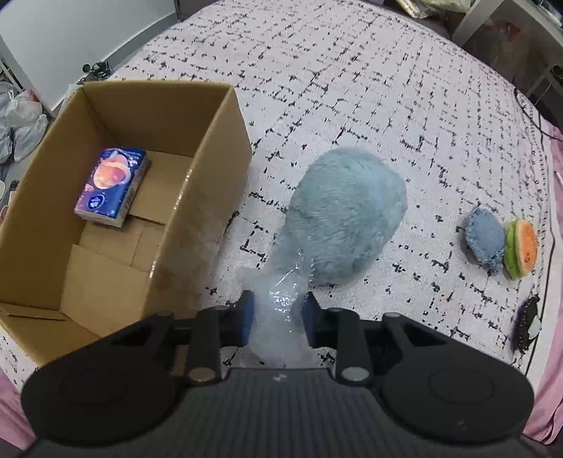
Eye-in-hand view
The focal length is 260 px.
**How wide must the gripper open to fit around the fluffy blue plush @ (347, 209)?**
about 2.4 inches

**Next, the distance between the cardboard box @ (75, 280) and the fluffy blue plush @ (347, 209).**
about 9.4 inches

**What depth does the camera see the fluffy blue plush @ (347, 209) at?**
about 5.4 inches

